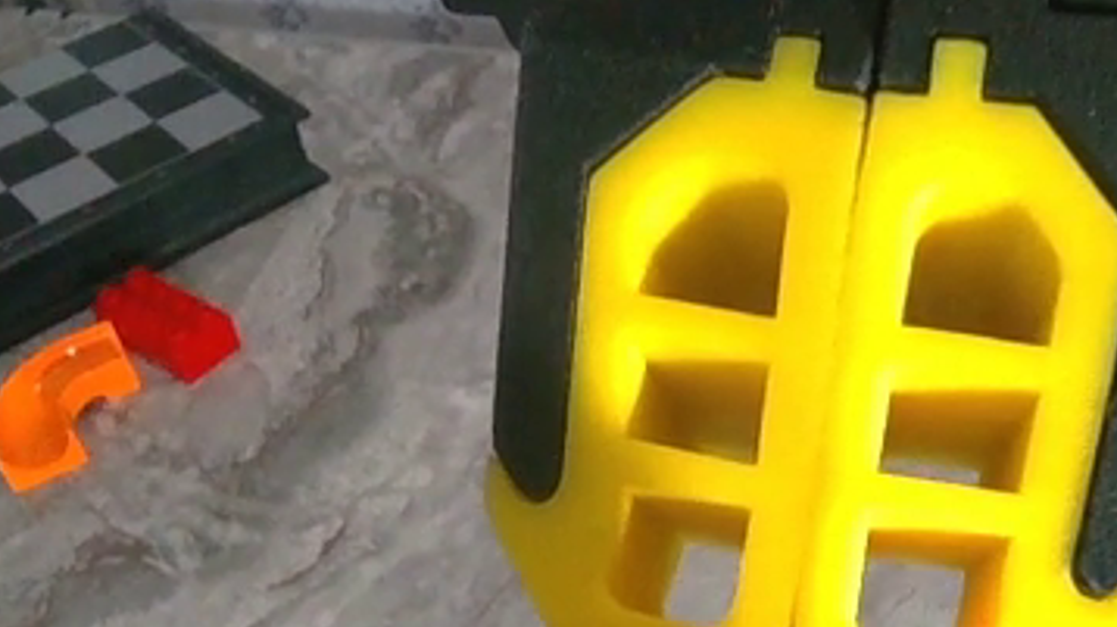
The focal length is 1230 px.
Width-wise, the red block near column 185, row 335 comes in at 3.5 cm.
Looking through the camera, the orange curved block near column 79, row 372 is about 53.1 cm away.
From the look of it, the red block near column 185, row 335 is 54.0 cm from the camera.
